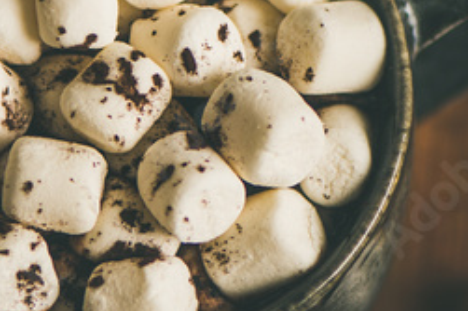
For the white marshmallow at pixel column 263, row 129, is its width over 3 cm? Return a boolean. False
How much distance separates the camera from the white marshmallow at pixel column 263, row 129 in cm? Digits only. 31
